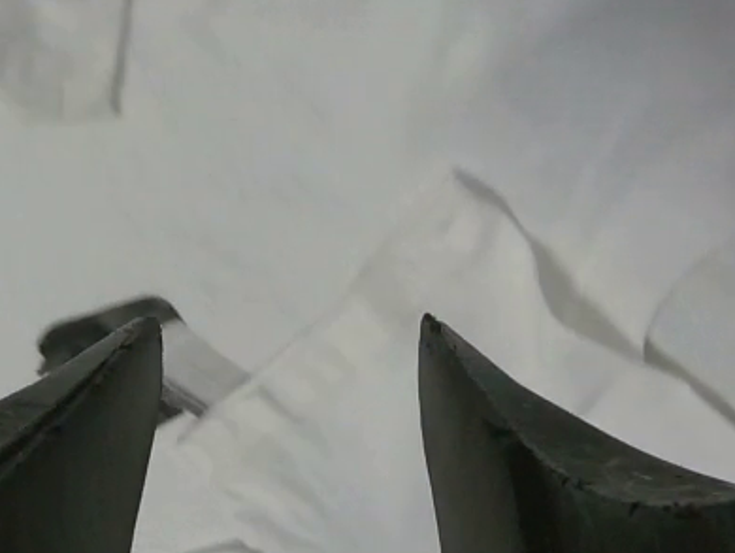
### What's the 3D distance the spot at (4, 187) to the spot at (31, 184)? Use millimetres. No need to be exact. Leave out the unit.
13

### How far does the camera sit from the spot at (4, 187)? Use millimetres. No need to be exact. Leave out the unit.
273

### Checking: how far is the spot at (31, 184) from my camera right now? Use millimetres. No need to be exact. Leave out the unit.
270

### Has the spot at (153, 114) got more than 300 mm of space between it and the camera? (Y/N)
N

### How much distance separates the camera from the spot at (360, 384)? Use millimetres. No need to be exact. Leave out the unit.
284

